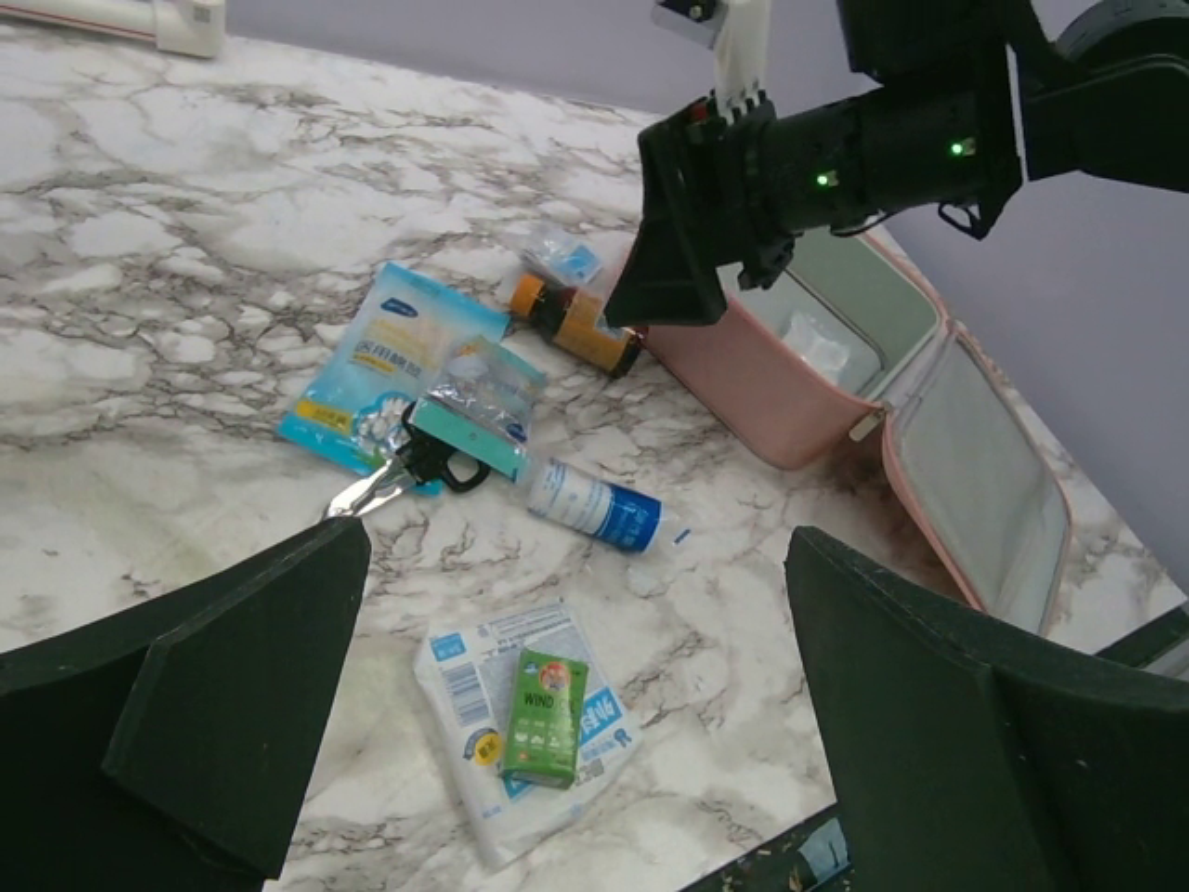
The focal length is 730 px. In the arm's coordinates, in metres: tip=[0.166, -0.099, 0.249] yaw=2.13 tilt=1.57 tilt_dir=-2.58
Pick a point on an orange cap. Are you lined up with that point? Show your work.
Orange cap: at (530, 287)
Going straight down, the gripper lands at: (374, 819)
Offset right in the picture: about 0.036 m
Offset up in the picture: about 0.342 m
Picture right, in the arm's axes = (cos(yaw), sin(yaw)) = (cos(2.13), sin(2.13)) = (-0.531, 0.848)
Picture up, in the arm's axes = (-sin(yaw), cos(yaw)) = (-0.848, -0.531)
Move = offset right * picture right + offset up * picture up = 0.036 * (-0.531, 0.848) + 0.342 * (-0.848, -0.531) = (-0.309, -0.151) m
New position = tip + move = (0.166, -0.099) + (-0.309, -0.151) = (-0.143, -0.250) m
Length of the move = sqrt((-0.309)^2 + (-0.151)^2) = 0.344 m
Lined up (within 0.02 m)? 0.344 >= 0.02, so no
